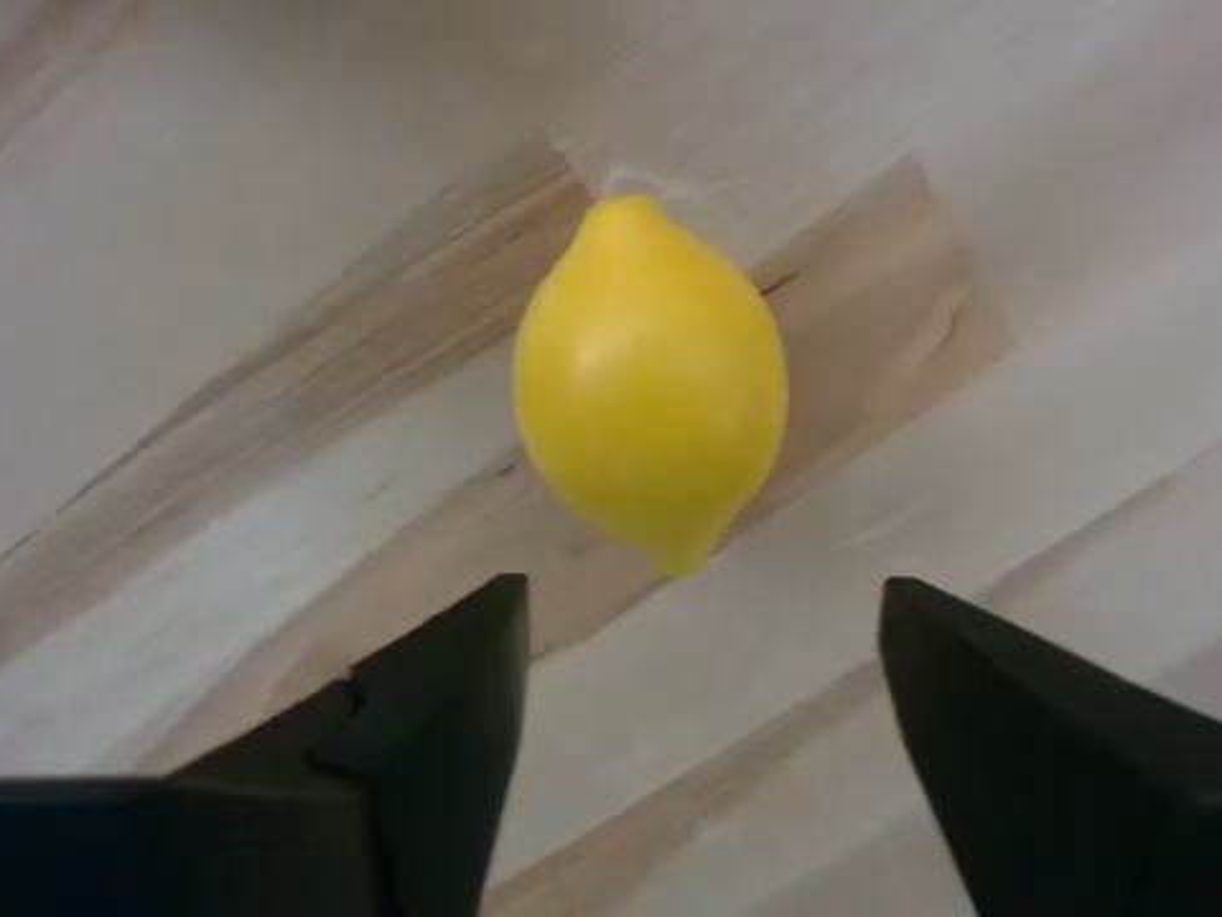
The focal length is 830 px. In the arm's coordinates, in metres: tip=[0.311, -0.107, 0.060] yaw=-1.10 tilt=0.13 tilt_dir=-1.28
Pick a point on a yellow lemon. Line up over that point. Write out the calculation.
Yellow lemon: at (647, 383)
Spot straight below the gripper: (668, 505)
Offset right in the picture ~ -0.003 m
Offset up in the picture ~ 0.021 m
Picture right, in the arm's axes = (cos(yaw), sin(yaw)) = (cos(-1.10), sin(-1.10)) = (0.454, -0.891)
Picture up, in the arm's axes = (-sin(yaw), cos(yaw)) = (0.891, 0.454)
Move = offset right * picture right + offset up * picture up = -0.003 * (0.454, -0.891) + 0.021 * (0.891, 0.454) = (0.017, 0.012) m
Target = tip + move = (0.311, -0.107) + (0.017, 0.012) = (0.328, -0.095) m
Distance to move = sqrt(0.017**2 + 0.012**2) = 0.021 m
Lined up before the move (within 0.02 m)? 0.021 >= 0.02, so no
